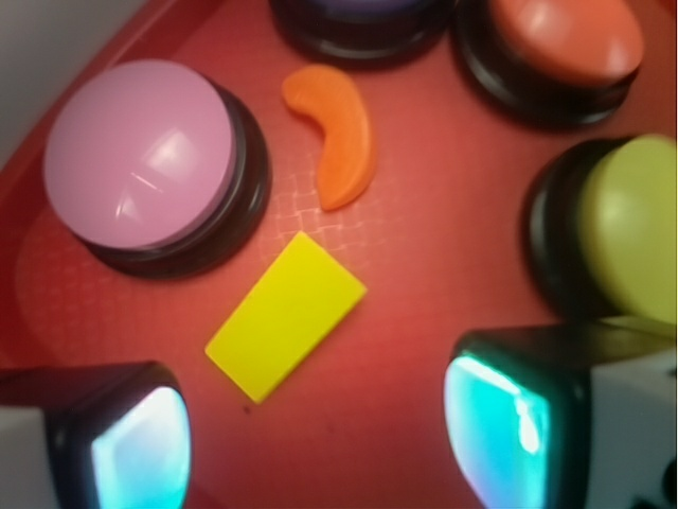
| pixel of the yellow button | (x=625, y=228) |
| pink button pixel | (x=142, y=153) |
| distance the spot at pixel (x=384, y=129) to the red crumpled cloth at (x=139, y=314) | no red crumpled cloth in view |
| range to the spot at pixel (x=592, y=165) | 12.1 cm |
| depth at the yellow wedge block | 12.9 cm |
